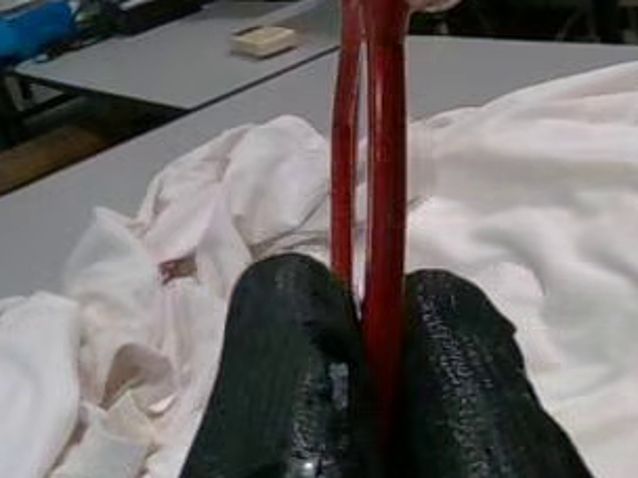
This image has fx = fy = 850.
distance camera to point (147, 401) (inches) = 12.2
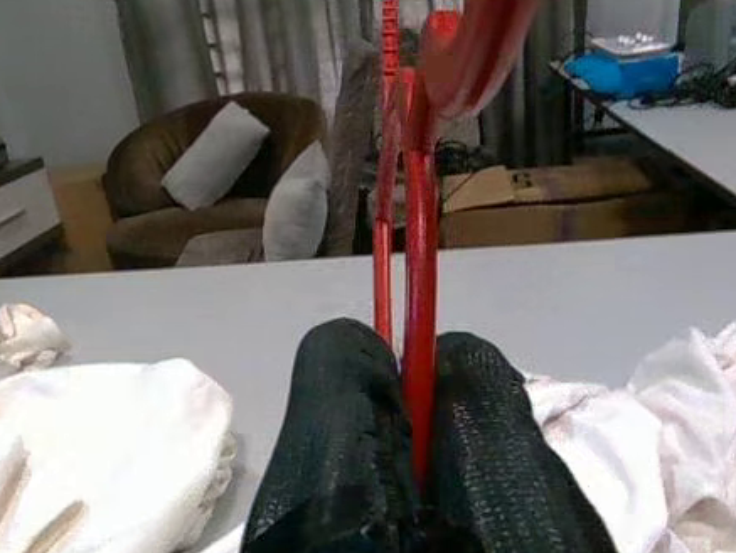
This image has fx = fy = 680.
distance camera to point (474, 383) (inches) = 3.1
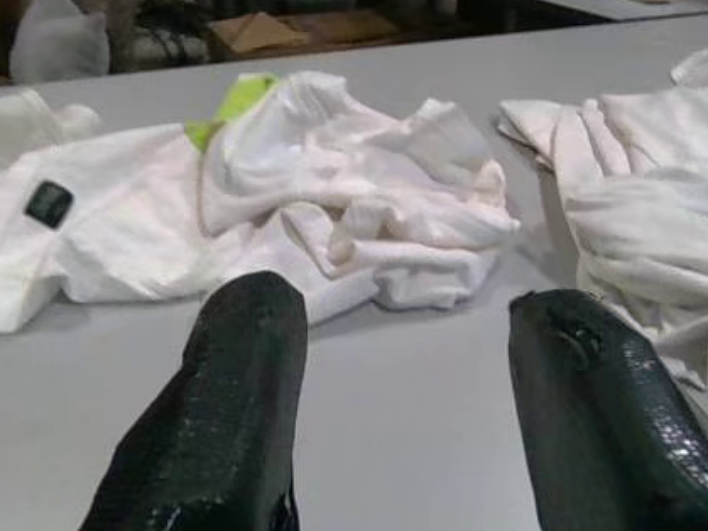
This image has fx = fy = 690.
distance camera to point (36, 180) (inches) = 16.7
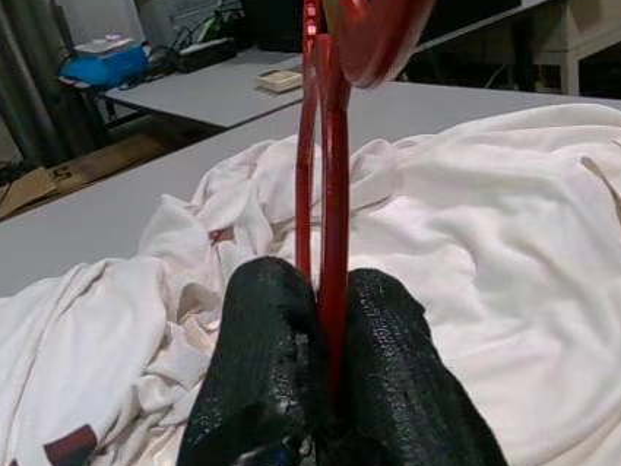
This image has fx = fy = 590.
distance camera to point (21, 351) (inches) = 12.6
